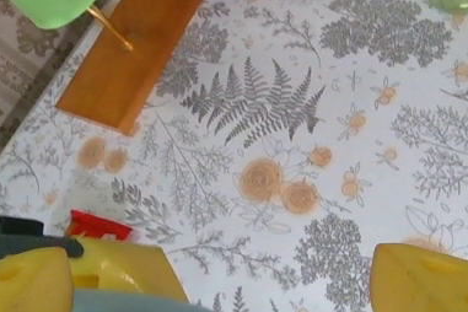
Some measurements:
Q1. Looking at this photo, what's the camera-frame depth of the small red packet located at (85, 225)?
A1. 47.9 centimeters

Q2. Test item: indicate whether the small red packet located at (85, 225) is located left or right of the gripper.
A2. left

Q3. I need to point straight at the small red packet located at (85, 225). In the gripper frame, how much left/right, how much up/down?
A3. left by 13.0 centimeters / down by 25.7 centimeters

